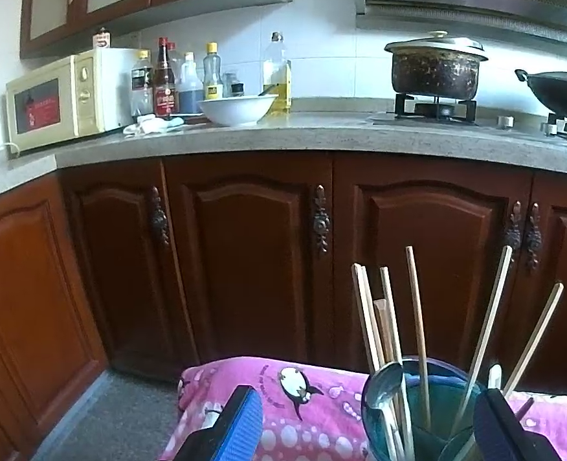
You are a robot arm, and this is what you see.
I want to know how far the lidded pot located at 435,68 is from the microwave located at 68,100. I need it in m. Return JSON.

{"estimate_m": 1.071}

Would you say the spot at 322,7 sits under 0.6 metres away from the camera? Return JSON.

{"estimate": false}

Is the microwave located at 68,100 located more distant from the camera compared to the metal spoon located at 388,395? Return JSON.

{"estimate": true}

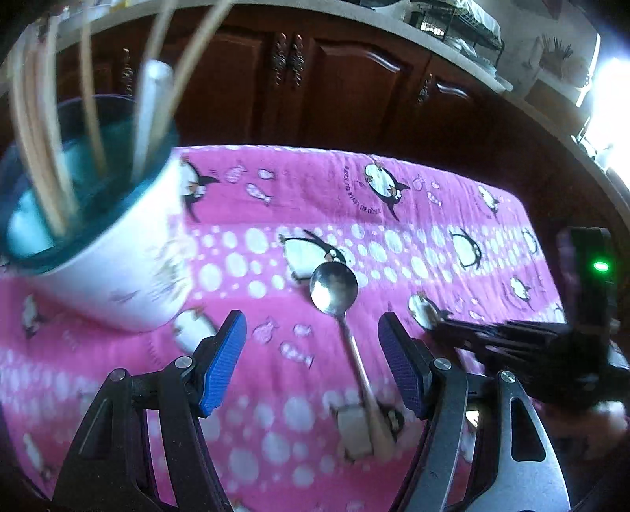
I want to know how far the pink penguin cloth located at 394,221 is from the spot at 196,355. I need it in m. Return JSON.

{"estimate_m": 0.213}

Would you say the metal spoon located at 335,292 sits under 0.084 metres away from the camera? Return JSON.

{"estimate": false}

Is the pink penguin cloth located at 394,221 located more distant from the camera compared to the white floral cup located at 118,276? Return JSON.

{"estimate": true}

